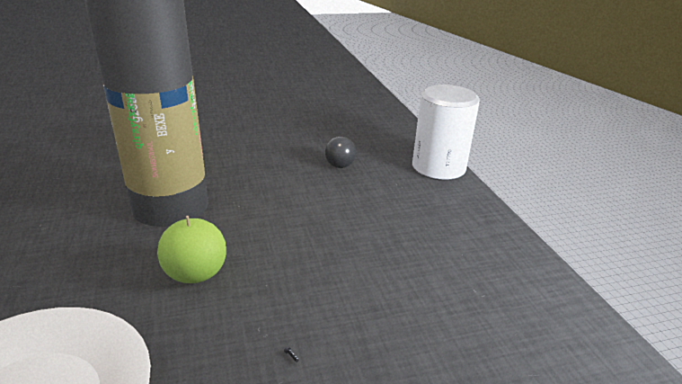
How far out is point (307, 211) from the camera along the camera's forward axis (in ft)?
1.978

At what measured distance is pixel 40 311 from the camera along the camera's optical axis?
0.424 metres

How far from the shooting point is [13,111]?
0.825 meters

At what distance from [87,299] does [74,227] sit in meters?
0.128

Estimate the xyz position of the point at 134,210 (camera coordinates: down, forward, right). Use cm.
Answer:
(2.1, 56.9, -23.3)

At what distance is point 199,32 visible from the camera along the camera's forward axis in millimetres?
1287

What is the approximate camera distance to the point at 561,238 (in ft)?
6.151

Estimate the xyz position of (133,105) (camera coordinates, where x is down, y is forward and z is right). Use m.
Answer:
(-0.084, 0.492, -0.202)

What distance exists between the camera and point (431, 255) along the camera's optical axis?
53.9 centimetres

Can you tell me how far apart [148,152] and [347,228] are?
0.228 m

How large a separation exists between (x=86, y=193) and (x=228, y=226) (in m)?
0.194

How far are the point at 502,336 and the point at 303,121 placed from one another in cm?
50.2

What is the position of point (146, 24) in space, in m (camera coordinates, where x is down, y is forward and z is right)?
(-0.150, 0.457, -0.175)

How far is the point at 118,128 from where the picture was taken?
51.4cm

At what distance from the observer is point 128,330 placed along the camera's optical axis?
410mm

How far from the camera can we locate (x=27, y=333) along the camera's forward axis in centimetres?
41.0

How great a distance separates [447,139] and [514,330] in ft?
0.898
